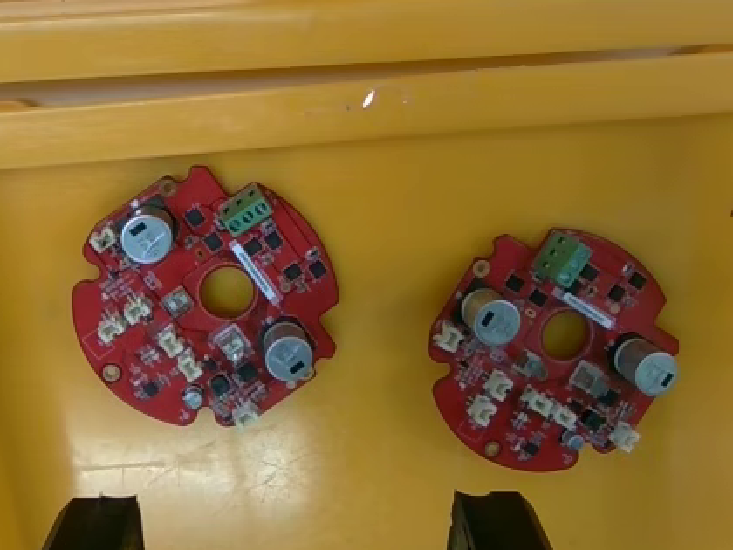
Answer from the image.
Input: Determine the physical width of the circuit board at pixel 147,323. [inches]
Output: I'd put it at 3.6 in.
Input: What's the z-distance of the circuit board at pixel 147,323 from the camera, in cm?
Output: It's about 23.9 cm away.
